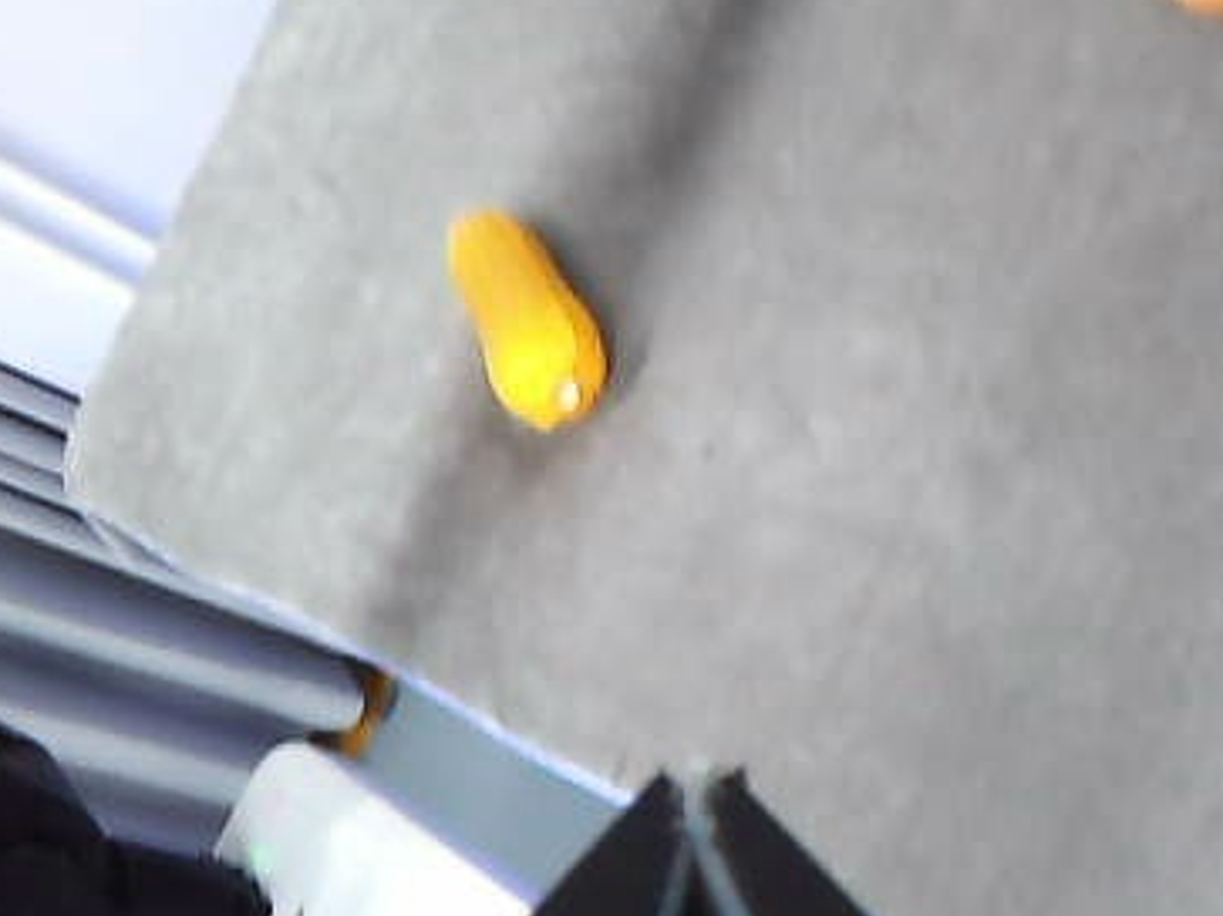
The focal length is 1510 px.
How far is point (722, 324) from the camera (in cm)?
55.9
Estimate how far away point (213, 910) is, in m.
0.600
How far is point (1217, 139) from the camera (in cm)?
44.5
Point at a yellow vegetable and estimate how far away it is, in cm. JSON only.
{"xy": [523, 314], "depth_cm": 57.7}
